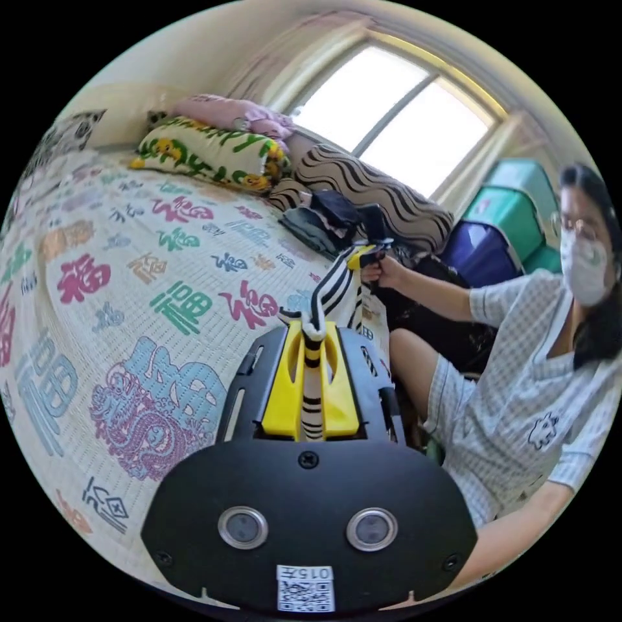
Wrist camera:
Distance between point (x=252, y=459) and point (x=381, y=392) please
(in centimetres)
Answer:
5.9
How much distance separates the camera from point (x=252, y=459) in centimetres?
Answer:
4.4
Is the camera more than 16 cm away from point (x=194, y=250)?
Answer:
Yes.
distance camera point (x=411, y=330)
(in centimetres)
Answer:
80.3
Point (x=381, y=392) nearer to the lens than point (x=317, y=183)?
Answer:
Yes.
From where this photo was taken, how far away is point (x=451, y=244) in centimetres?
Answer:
80.0
